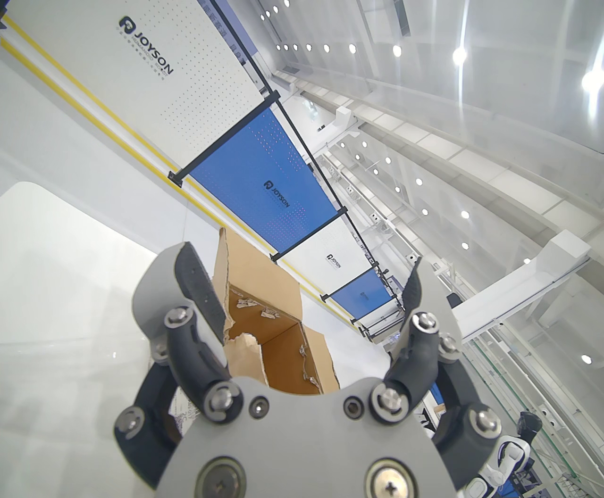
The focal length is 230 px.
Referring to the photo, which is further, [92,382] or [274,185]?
[274,185]

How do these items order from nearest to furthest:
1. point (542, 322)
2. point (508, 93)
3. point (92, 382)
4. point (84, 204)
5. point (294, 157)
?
point (92, 382) → point (84, 204) → point (294, 157) → point (508, 93) → point (542, 322)

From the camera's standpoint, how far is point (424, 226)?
30.097 ft

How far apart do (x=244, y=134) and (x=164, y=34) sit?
81.3 centimetres

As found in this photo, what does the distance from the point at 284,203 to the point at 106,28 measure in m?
1.862

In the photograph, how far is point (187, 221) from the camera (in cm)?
179.5

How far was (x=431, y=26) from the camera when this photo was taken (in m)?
6.327

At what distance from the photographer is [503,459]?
1656mm

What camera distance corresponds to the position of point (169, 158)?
1.904m

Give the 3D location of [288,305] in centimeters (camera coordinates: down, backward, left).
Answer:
(15.0, -59.1, 5.0)

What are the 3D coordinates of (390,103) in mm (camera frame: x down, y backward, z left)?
(-5899, -8970, -3323)

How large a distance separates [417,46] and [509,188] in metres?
5.564

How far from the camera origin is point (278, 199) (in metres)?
2.467

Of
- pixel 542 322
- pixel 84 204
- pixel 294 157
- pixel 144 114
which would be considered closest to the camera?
pixel 84 204

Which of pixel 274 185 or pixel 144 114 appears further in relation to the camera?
pixel 274 185

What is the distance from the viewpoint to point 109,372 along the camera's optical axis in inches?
12.32

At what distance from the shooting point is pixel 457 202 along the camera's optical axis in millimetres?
8109

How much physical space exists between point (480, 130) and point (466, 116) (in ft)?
2.324

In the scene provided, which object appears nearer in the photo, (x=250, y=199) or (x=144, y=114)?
(x=144, y=114)

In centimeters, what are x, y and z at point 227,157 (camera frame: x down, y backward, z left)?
(-83.8, -203.4, 73.3)

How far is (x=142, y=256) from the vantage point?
0.489 metres

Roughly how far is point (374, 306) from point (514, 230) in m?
5.883

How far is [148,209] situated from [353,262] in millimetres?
2793
